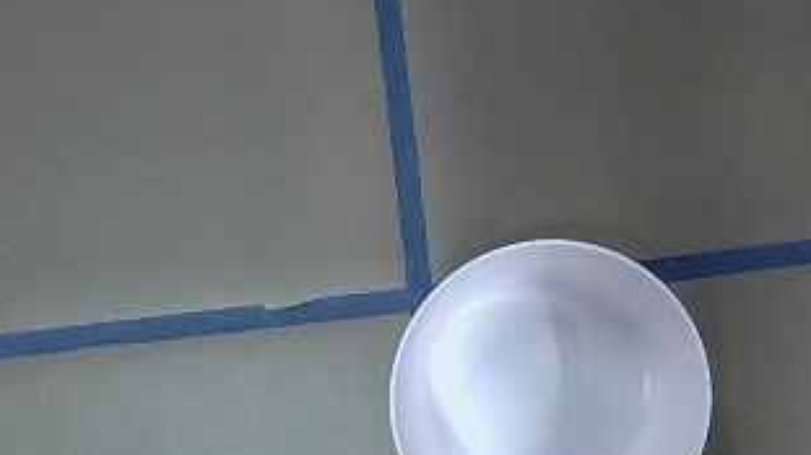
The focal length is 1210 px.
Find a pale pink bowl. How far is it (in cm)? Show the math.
Pixel: (549, 399)
Edges: (391, 400), (713, 400)
Apparent size = 713 − 391 = 322 px
Physical size ≈ 12.1 cm
Distance = focal length × physical size ÷ apparent size = 1210 × 12.1 ÷ 322 = 45.5 cm
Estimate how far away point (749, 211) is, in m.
0.48
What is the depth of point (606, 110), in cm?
48.0
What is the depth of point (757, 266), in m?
0.49
